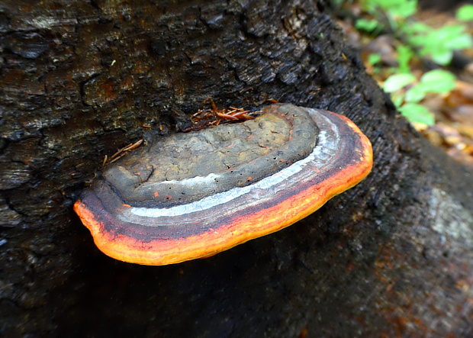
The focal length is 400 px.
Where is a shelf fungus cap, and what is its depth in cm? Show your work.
Pixel: (223, 184)
Edge pixels: (85, 225), (367, 140)
Size in the image = sqrt((367 - 85)^2 + (225 - 140)^2) = 295 px
Actual size: about 14.3 cm
Depth = focal length * actual size / size in the image = 400 * 14.3 / 295 = 19.4 cm
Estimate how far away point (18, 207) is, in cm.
19.2
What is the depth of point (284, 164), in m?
0.199
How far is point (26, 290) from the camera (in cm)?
20.0
